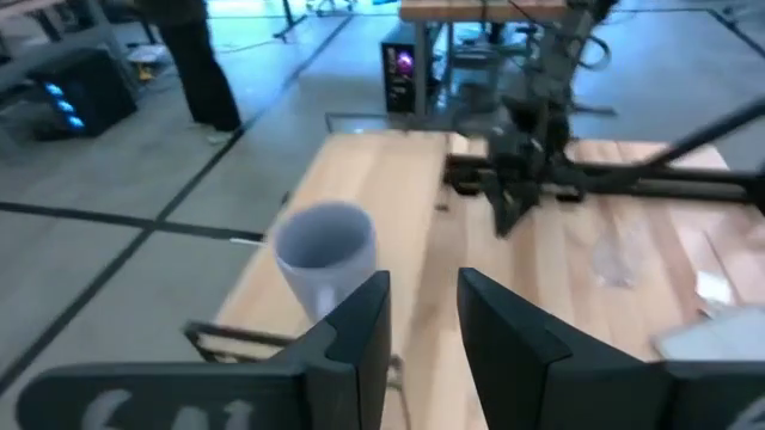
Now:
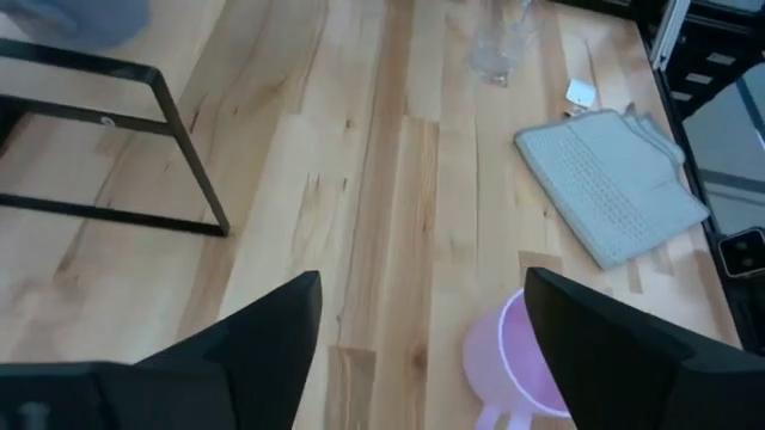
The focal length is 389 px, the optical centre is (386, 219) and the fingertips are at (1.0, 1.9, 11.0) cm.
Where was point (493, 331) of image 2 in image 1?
out of view
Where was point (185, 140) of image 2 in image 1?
[402, 387]
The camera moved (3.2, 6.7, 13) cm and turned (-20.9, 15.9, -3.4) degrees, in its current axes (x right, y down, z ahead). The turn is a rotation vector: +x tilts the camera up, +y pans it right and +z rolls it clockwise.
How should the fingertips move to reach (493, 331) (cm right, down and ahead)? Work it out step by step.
Match in image 1: out of view, so can't triangulate
Depth by eye ≈ 26.5 cm
Right of the camera = (x - centre x) * depth / focal length = (493 - 386) * 26.5 / 389 = 7.3 cm
Down from the camera = (y - centre y) * depth / focal length = (331 - 219) * 26.5 / 389 = 7.6 cm
Offset = (right, down, depth) - fingertips = (7.3, 7.6, 26.5) - (1.0, 1.9, 11.0) = (6.3, 5.7, 15.5) cm
Between the fingers? no
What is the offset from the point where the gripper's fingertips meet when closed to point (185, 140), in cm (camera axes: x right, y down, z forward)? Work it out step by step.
Match in image 1: (402, 387)
Lens distortion: small
Corrected for the turn = (402, 387) rotated by (20.9, -15.9, 3.4) degrees = (289, 235)
Shift in x = 289 - 185 = 104 px
Pixels from centre = 289 - 386 = -97 px
Depth = (focal length * move right - pixels from centre * move ahead) / shift = (389 * 3.2 - (-97) * 13) / 104 = (1244.8 - (-1261)) / 104 = 2505.8 / 104 = 24.1 cm
Right of the camera = (x - centre x) * depth / focal length = (185 - 386) * 24.1 / 389 = -12.5 cm
Down from the camera = (y - centre y) * depth / focal length = (140 - 219) * 24.1 / 389 = -4.9 cm
Offset = (right, down, depth) - fingertips = (-12.5, -4.9, 24.1) - (1.0, 1.9, 11.0) = (-13.5, -6.8, 13.1) cm
Between the fingers? no
